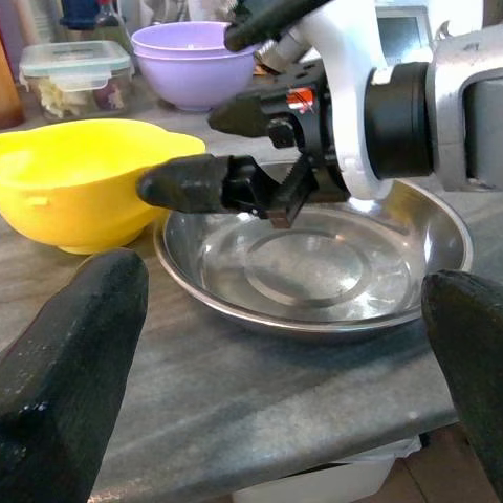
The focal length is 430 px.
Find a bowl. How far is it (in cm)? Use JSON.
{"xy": [334, 278], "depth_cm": 23.1}
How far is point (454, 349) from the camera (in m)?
0.09
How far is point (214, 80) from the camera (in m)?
0.45
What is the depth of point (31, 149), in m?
0.28
